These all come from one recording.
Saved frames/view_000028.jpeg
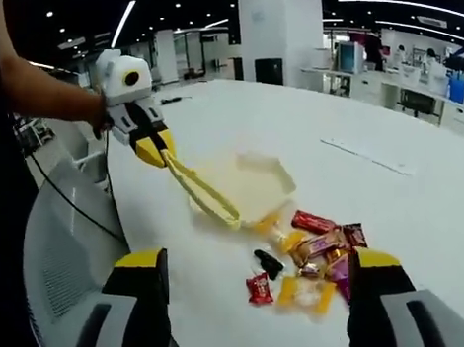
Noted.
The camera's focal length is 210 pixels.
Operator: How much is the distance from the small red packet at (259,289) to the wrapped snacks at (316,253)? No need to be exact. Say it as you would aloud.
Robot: Ninety-seven millimetres
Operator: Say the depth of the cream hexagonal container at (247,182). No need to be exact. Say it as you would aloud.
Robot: Four hundred fifty-two millimetres
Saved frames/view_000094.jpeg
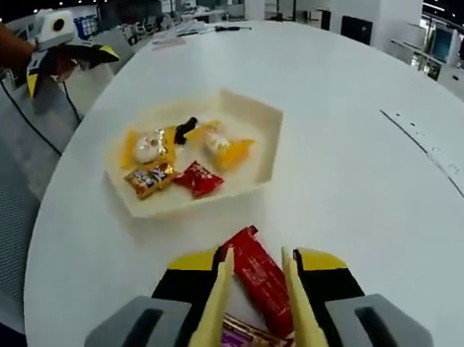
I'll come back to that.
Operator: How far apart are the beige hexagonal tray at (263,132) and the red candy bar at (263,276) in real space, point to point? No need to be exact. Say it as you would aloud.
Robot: One hundred seventy millimetres
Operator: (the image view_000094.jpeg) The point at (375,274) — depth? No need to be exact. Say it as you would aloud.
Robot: One hundred twenty-seven millimetres
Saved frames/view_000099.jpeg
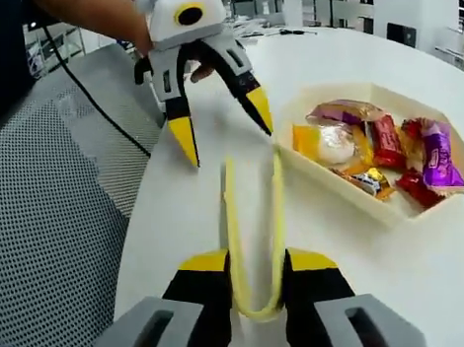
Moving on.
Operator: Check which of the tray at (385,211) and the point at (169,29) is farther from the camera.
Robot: The point at (169,29)
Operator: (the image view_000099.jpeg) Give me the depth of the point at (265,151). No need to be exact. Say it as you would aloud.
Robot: Two hundred four millimetres
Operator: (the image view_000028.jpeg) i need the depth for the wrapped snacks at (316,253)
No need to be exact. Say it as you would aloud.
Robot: Two hundred seventy millimetres
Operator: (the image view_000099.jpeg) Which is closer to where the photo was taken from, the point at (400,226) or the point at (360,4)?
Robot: The point at (400,226)
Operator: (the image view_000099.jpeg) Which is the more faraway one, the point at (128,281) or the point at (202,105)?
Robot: The point at (202,105)
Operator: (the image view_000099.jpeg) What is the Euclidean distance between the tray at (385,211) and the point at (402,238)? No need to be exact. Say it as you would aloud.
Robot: Thirty-six millimetres
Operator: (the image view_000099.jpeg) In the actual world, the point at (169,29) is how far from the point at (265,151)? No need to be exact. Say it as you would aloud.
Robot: One hundred fifty-three millimetres
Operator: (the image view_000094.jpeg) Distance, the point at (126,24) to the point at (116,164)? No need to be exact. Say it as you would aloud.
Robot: Seven thousand three hundred twenty-two millimetres
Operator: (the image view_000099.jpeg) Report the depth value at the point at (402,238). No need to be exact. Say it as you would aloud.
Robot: One hundred six millimetres
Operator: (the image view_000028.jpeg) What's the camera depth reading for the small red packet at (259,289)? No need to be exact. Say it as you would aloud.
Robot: Two hundred forty-four millimetres
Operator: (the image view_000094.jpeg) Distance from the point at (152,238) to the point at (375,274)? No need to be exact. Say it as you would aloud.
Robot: One hundred ninety-five millimetres
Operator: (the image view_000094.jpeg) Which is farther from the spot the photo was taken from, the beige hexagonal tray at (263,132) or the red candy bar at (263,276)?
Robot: The beige hexagonal tray
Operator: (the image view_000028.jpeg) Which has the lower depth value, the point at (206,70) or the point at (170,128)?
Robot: The point at (170,128)
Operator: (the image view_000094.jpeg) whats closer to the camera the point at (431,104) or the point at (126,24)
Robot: The point at (431,104)
